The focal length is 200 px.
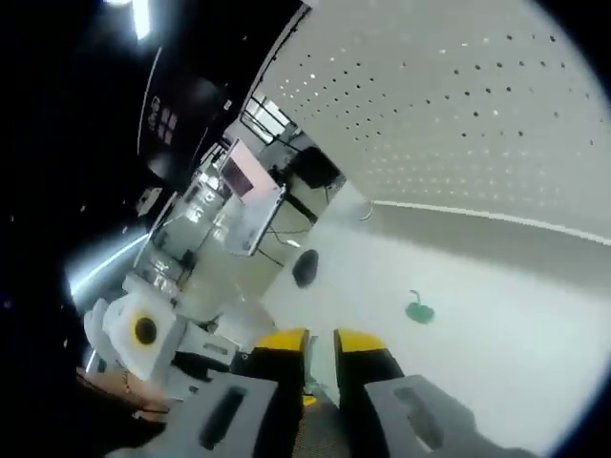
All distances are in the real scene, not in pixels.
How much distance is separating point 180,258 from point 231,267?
2899 millimetres

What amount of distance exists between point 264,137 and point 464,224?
6.10m

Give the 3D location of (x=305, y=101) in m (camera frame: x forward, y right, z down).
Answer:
(0.292, -0.024, -0.228)

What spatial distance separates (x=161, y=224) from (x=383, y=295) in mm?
6318

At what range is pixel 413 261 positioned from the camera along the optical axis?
31.1 cm

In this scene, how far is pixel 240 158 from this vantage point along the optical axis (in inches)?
25.90

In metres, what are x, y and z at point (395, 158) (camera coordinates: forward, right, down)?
(0.298, 0.125, -0.123)

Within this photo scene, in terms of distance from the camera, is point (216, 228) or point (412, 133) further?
point (216, 228)

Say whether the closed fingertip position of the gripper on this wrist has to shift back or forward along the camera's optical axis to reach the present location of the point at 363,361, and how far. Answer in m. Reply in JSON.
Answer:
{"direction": "back", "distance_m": 0.051}

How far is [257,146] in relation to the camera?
17.016 feet

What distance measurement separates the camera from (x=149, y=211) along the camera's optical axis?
4.08m

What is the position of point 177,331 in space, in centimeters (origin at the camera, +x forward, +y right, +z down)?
(13.0, -12.5, 8.6)

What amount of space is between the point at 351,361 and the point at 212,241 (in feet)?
18.71

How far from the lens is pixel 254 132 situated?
202.32 inches

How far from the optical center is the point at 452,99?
146 millimetres

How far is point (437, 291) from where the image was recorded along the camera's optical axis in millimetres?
251

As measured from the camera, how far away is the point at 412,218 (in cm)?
36.7

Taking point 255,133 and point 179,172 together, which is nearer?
point 179,172

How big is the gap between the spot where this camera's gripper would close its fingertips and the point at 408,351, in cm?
18.3

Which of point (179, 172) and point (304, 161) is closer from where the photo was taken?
point (179, 172)

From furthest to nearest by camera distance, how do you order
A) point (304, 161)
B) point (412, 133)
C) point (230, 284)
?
point (230, 284)
point (304, 161)
point (412, 133)

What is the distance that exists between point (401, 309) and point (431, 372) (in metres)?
0.11

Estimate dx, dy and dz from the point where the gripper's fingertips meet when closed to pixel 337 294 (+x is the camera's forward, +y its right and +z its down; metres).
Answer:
(0.258, 0.025, 0.063)

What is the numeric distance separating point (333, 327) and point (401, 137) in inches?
13.17

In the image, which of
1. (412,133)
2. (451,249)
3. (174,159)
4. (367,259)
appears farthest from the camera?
(174,159)

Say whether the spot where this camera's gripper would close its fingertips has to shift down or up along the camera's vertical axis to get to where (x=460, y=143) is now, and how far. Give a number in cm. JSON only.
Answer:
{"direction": "up", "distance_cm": 16.8}

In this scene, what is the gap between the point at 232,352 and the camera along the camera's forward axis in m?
0.13
